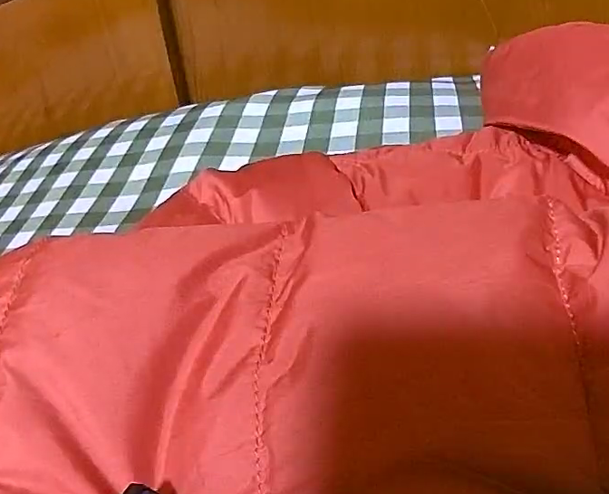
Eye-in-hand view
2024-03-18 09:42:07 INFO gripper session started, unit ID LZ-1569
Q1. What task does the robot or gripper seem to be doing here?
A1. It seems to be handling or folding a piece of padded clothing.

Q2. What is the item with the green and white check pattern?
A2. A piece of checked fabric

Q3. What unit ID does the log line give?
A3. The log line gives the unit ID as LZ-1569.

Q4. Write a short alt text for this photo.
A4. A reddish-orange padded garment lies on green and white checked fabric in front of a brown wooden panel.

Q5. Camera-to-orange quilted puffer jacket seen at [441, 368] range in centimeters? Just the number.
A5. 12

